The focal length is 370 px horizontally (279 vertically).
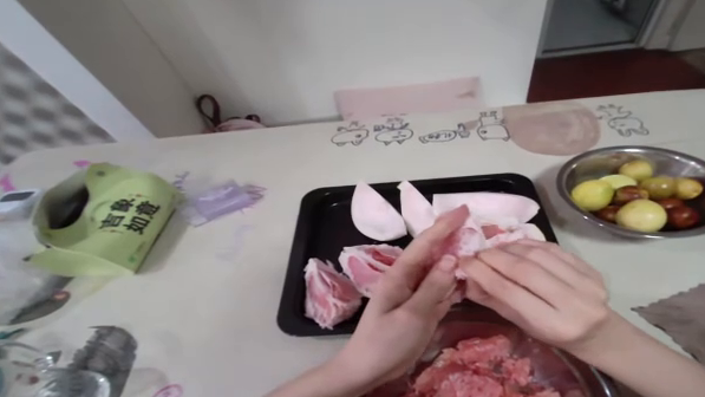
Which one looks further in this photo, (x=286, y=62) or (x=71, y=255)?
(x=286, y=62)

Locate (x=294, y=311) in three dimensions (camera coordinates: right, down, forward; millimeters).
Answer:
(-64, 170, 413)

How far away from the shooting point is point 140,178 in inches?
24.45

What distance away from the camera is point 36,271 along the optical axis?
0.556m

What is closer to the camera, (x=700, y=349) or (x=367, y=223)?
(x=700, y=349)

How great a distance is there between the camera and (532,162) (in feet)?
1.852

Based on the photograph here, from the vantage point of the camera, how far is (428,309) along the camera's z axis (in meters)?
0.230

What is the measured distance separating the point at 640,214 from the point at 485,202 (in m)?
0.176

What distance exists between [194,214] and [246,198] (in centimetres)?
8.1

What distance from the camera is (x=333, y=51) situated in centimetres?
112.3

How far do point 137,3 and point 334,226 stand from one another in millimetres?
955

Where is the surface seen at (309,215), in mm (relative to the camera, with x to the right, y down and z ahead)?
(-56, 33, 531)

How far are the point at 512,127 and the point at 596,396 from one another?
22.21 inches

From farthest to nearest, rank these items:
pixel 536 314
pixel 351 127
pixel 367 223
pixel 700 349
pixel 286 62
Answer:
pixel 286 62, pixel 351 127, pixel 367 223, pixel 700 349, pixel 536 314

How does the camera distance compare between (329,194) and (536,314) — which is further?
(329,194)

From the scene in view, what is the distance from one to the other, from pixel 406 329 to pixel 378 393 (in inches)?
6.75

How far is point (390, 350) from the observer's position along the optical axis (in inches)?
8.27

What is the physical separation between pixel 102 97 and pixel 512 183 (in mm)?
902

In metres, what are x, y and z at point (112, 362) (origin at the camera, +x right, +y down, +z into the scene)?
(-0.277, 0.257, 0.447)

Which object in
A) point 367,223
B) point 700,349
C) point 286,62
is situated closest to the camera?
point 700,349

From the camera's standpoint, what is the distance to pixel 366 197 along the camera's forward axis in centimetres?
53.6

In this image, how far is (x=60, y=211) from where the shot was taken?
1.927ft

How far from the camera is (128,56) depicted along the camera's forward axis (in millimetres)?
1213
